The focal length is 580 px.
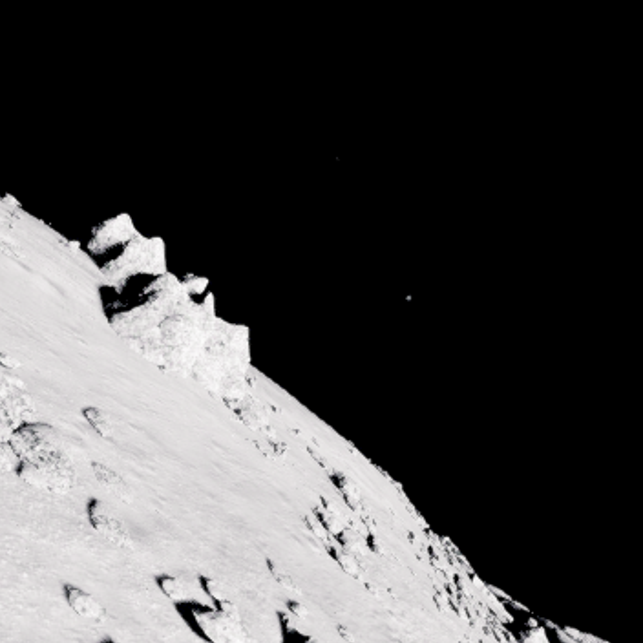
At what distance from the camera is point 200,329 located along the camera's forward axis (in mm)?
22220

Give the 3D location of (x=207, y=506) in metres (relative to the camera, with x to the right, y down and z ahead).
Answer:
(-2.93, 4.83, 14.53)

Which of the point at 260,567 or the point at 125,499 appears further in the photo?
the point at 260,567

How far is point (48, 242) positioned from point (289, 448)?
1291 cm

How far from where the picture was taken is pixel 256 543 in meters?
14.9

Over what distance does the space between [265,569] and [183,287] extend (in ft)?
50.6

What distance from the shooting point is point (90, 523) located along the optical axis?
10.4 meters

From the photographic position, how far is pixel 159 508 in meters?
12.7

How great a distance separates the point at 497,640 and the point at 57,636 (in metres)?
30.5

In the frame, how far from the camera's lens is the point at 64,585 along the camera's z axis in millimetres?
8534

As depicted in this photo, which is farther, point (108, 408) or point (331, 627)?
point (108, 408)

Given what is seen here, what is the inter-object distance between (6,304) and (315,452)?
16.1 m

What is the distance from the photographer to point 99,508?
35.1 ft

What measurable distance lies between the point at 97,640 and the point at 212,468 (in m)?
8.94

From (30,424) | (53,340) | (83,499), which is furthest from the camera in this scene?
(53,340)

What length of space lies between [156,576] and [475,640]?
2078 centimetres

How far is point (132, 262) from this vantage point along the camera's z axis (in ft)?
88.0

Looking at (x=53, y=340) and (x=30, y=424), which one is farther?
(x=53, y=340)

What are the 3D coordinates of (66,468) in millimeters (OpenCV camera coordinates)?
(-4839, 2864, 10952)

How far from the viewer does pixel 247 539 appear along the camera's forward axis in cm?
1467

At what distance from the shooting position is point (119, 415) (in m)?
15.2

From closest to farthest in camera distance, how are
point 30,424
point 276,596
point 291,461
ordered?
1. point 30,424
2. point 276,596
3. point 291,461

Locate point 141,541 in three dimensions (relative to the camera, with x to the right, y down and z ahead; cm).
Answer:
(-353, 437, 1105)
